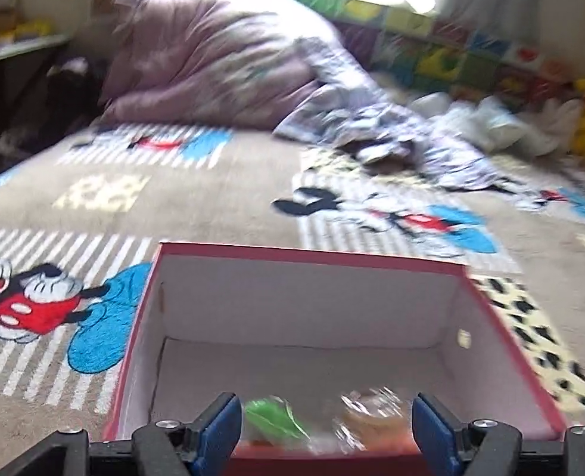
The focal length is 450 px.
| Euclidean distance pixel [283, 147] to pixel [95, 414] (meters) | 0.789 |
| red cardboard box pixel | [308, 256] |
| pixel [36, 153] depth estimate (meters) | 1.371 |
